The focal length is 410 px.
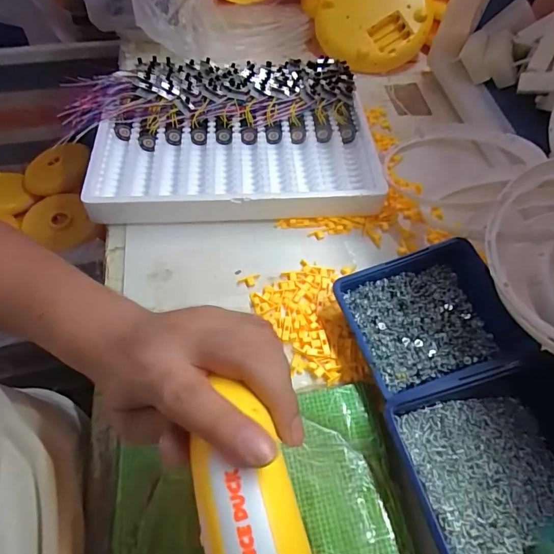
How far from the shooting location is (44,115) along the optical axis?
37.57 inches

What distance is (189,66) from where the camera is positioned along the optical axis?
0.537 m

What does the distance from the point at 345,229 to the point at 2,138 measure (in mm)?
995

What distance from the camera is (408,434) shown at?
0.332 meters

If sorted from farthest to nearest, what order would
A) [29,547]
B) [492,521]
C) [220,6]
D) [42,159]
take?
1. [42,159]
2. [220,6]
3. [492,521]
4. [29,547]

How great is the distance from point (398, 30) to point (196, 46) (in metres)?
0.322

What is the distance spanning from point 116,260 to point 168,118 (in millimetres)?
200

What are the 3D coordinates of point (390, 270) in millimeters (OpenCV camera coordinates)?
(109, -8, 396)

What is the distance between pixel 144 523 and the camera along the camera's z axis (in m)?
0.314

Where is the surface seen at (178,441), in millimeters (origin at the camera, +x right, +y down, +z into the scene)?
(-44, 74, 187)

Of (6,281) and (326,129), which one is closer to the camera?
(6,281)

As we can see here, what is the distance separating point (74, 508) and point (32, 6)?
113.0 centimetres

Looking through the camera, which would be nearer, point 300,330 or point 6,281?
point 6,281

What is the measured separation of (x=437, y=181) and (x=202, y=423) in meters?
0.452

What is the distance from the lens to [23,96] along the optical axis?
90.9 cm

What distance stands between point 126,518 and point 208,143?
0.409 metres

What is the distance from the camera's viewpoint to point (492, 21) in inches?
22.56

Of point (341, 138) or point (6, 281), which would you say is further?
point (341, 138)

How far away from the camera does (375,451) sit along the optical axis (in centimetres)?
34.7

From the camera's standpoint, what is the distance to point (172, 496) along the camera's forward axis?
0.324 metres

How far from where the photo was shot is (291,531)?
17.2cm

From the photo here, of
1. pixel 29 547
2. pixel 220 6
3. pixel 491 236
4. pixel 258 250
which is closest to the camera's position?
pixel 29 547

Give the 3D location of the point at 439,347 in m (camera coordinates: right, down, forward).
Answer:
(0.145, 0.061, 0.376)
